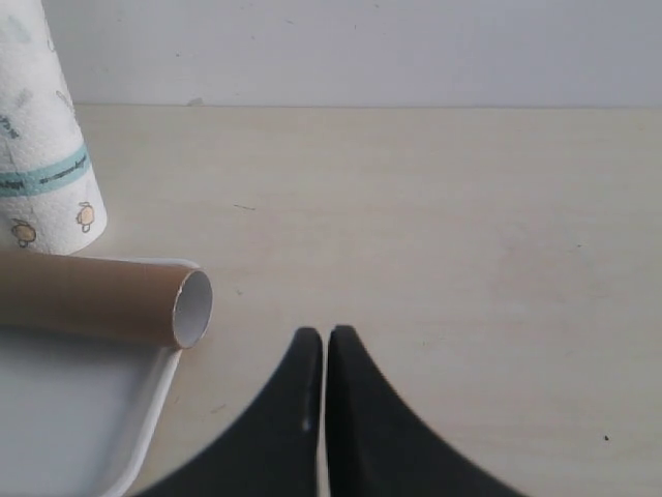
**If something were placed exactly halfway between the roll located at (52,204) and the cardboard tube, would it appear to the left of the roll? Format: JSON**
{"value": "no"}

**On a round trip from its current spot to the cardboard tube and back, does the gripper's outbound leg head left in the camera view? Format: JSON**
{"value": "yes"}

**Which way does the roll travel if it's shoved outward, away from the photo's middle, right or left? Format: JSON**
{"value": "left"}

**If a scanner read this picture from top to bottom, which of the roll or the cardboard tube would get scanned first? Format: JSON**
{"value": "the roll"}

